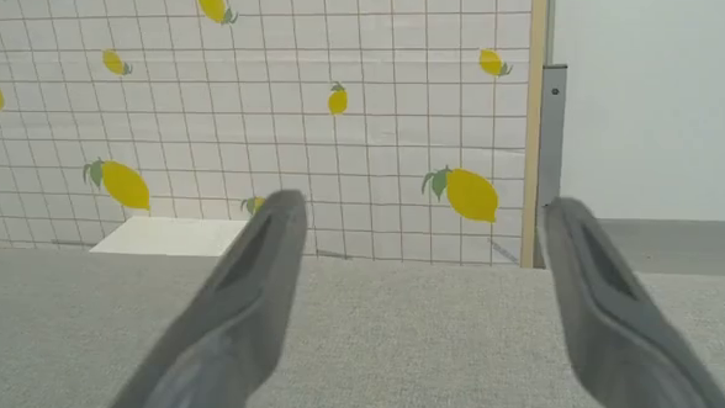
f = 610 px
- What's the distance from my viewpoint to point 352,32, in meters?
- 0.874m
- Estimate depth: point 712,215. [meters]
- 1.019m
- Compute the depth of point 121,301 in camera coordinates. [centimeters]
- 44.4cm
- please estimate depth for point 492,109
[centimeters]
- 87.6cm
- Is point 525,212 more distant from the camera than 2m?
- no
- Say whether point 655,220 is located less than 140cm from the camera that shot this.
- yes
